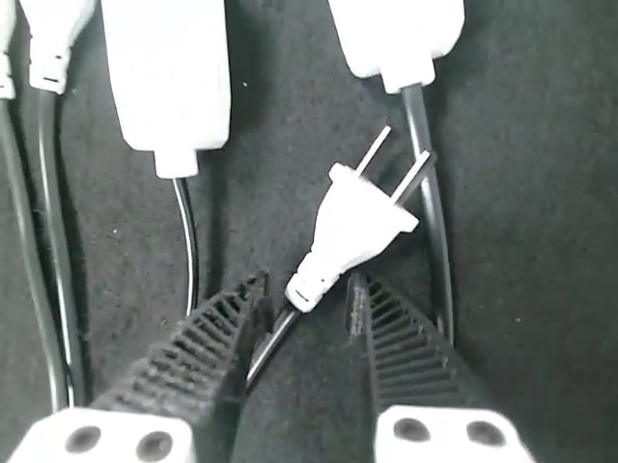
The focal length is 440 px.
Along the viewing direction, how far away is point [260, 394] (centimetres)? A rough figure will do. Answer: 13 centimetres.
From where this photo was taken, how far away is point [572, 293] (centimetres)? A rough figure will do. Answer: 11 centimetres.
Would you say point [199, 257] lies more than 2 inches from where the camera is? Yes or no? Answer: Yes.
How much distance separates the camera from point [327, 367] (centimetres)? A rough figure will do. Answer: 13 centimetres.
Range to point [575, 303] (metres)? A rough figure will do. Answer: 0.11 metres.
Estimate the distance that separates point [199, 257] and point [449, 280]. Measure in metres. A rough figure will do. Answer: 0.07 metres.
